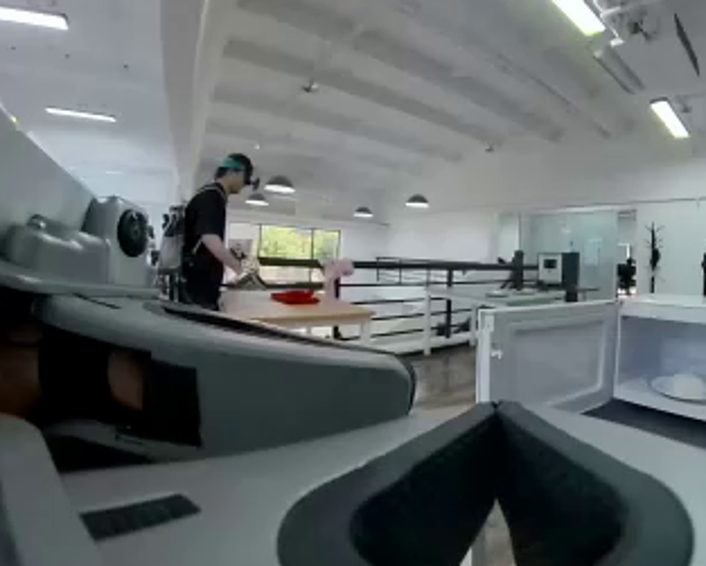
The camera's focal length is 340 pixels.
The distance from the camera to the plate at (x=689, y=391) is 0.5 meters.
In this image, the depth of the surface at (x=267, y=116) is roughly 5.2 meters.
Comparing how far the surface at (x=702, y=12) and the surface at (x=614, y=152) are from the camera, the farther is the surface at (x=614, y=152).
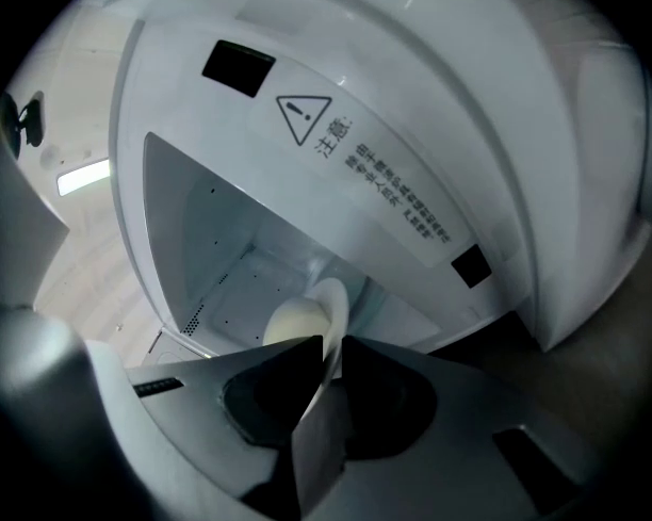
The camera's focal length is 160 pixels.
The distance from the camera to the surface at (x=217, y=239) is 0.2 meters.
In this image, the depth of the surface at (x=287, y=233) is roughly 0.4 meters.
Comparing how far the surface at (x=402, y=113) and the surface at (x=337, y=401) are from the camera, the farther is the surface at (x=337, y=401).
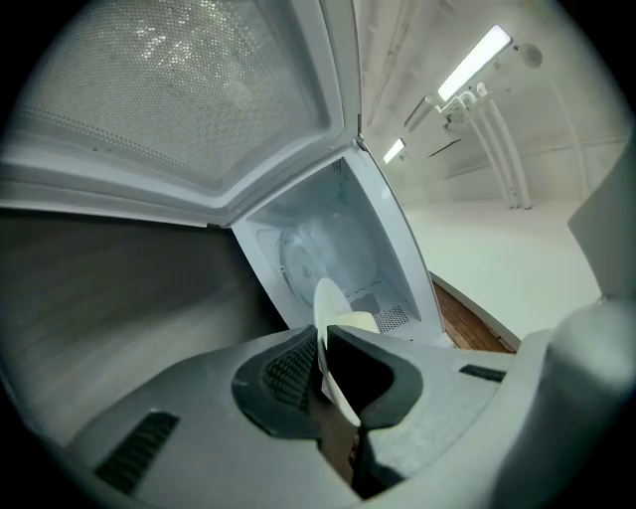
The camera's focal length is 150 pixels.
The distance from the camera to the surface at (x=414, y=153) is 2.3 meters.
In this image, the depth of the surface at (x=421, y=133) is roughly 1.8 meters.
Comparing how far the surface at (x=452, y=234) and the surface at (x=216, y=189) are from the camera, the farther is the surface at (x=452, y=234).
